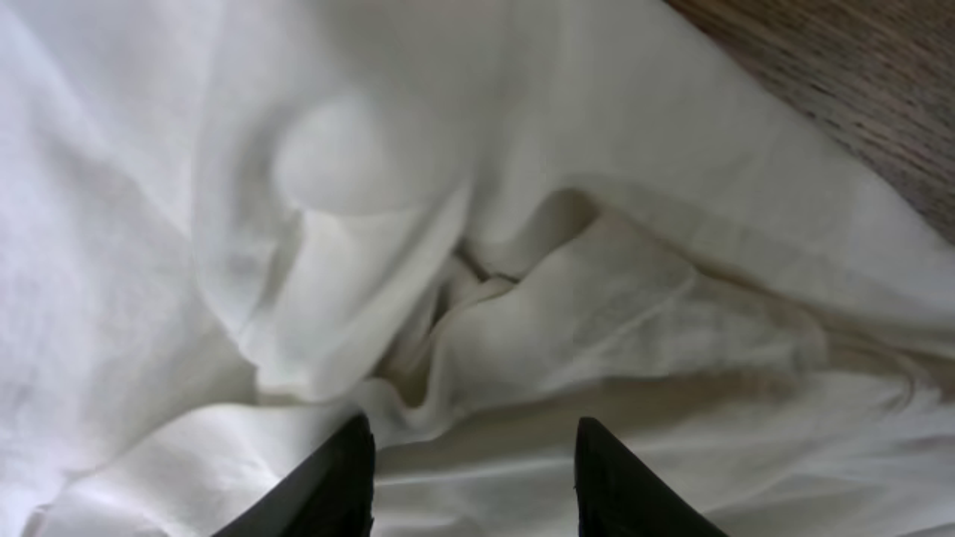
Query: what correction lines the end effector up with the white cloth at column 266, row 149? horizontal and vertical
Measure in inches.
Result: 1.3 inches left / 2.2 inches up
